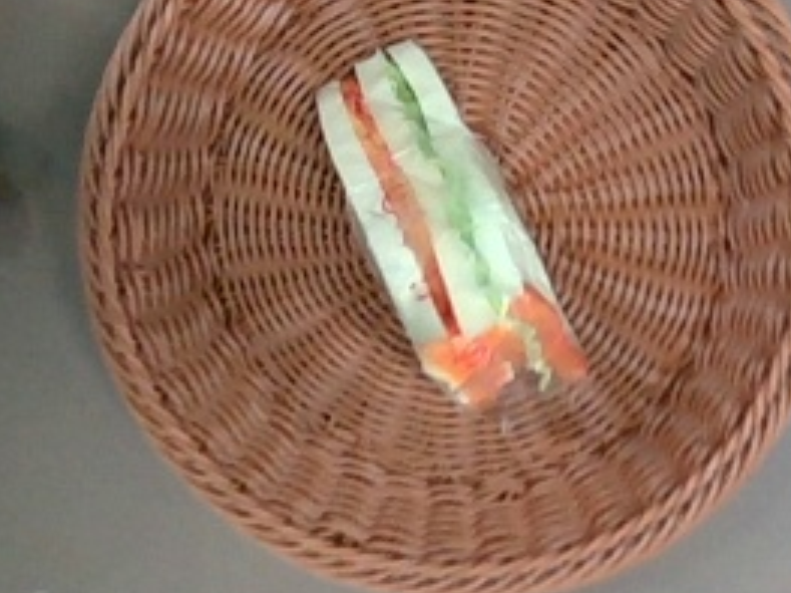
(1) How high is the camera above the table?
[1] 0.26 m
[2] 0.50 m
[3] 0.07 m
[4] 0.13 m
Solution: [2] 0.50 m
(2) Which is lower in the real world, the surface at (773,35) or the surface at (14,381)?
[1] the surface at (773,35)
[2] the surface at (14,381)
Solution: [2] the surface at (14,381)
